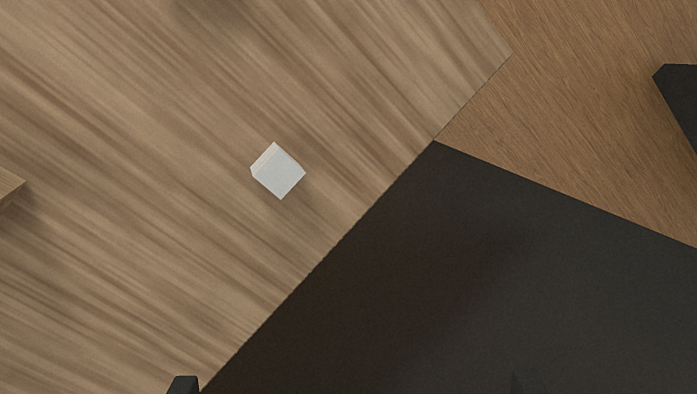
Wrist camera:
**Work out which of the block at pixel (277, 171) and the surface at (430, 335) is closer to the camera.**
I'd say the block at pixel (277, 171).

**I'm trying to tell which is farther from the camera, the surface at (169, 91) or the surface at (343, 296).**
The surface at (343, 296) lies farther out.

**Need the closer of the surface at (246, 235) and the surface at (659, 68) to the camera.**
It's the surface at (246, 235).

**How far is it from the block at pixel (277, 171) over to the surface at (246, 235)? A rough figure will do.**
0.06m

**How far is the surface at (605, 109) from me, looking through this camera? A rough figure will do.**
Somewhere near 1.35m.

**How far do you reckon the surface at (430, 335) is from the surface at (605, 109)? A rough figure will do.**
Roughly 1.14m in a straight line.

